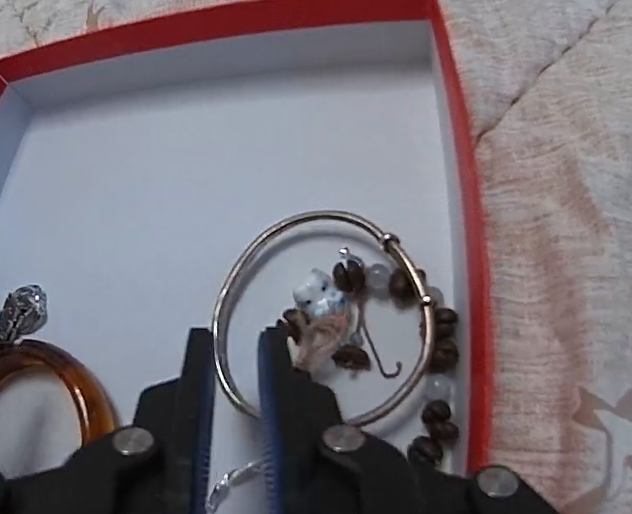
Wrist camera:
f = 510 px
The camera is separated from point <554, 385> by 5.0 in.
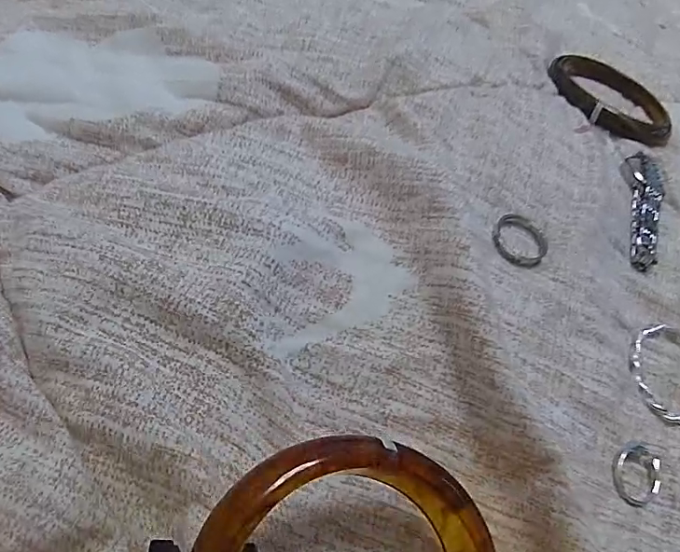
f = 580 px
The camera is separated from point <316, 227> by 7.1 in.
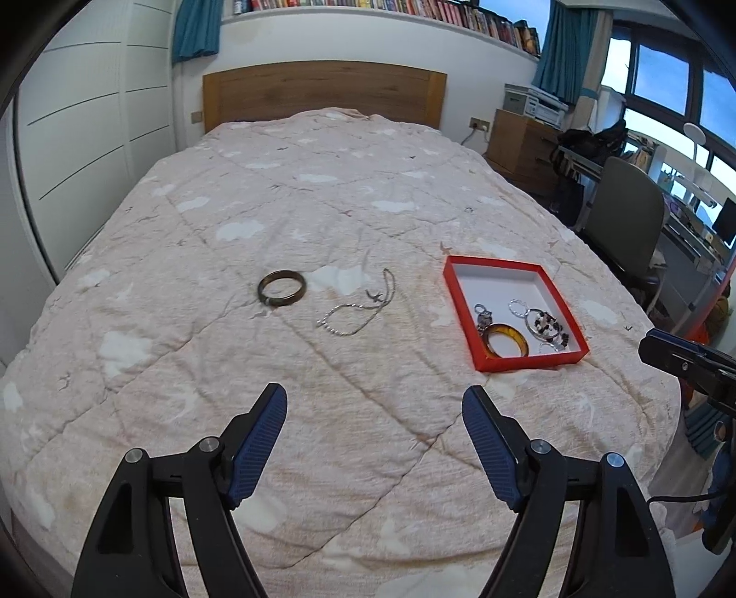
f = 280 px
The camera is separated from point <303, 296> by 15.7 in.
